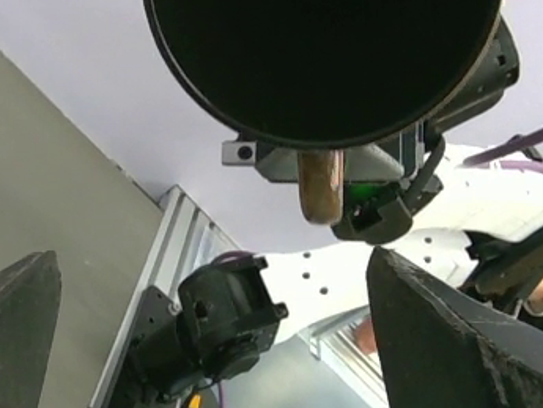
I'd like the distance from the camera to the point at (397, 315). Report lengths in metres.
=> 0.127
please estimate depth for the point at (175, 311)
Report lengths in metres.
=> 0.655
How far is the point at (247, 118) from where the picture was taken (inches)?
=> 5.1
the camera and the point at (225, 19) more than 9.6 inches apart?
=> no
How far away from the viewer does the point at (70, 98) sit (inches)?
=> 29.5
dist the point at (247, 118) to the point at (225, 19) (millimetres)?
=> 27
